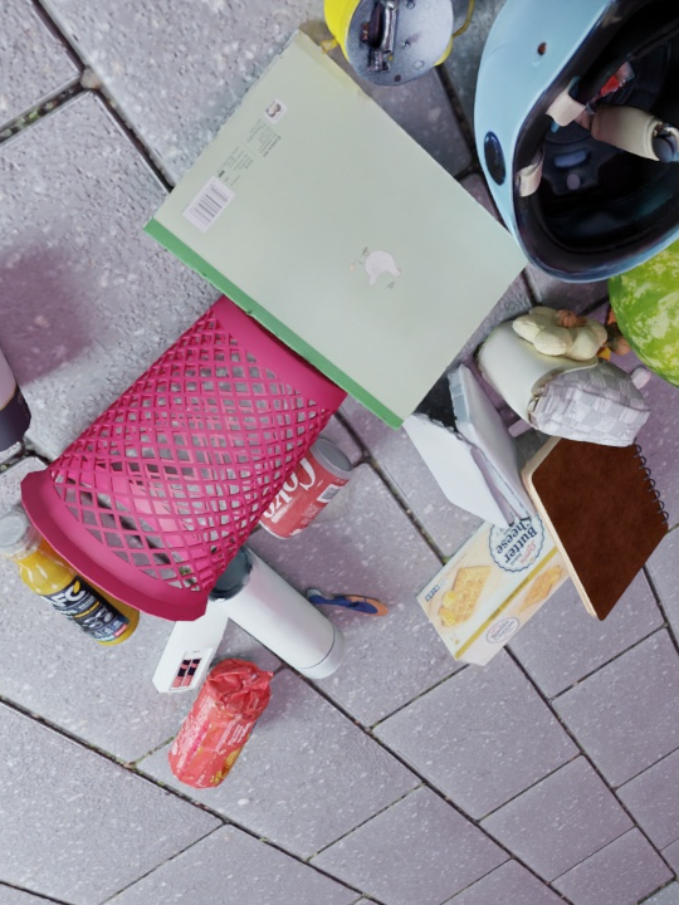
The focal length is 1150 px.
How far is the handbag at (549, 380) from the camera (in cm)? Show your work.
Edges: (494, 328), (631, 445)
Real span across the line of sight ~ 17.8 cm
Apparent span = sqrt((631 - 494)**2 + (445 - 328)**2) = 180 px
Distance from the camera = focal length * real span / apparent span = 1150 * 17.8 / 180 = 113.7 cm
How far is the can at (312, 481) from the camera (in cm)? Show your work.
Edges: (339, 448), (274, 535)
Real span across the line of sight ~ 10.6 cm
Apparent span = sqrt((339 - 274)**2 + (535 - 448)**2) = 109 px
Distance from the camera = focal length * real span / apparent span = 1150 * 10.6 / 109 = 111.8 cm
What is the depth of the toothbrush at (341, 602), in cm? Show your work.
Edges: (304, 595), (388, 609)
Real span across the line of sight ~ 9.8 cm
Apparent span = sqrt((388 - 304)**2 + (609 - 595)**2) = 85 px
Distance from the camera = focal length * real span / apparent span = 1150 * 9.8 / 85 = 132.6 cm
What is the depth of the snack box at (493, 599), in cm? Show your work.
Edges: (545, 529), (442, 641)
Real span across the line of sight ~ 17.8 cm
Apparent span = sqrt((545 - 442)**2 + (641 - 529)**2) = 152 px
Distance from the camera = focal length * real span / apparent span = 1150 * 17.8 / 152 = 134.7 cm
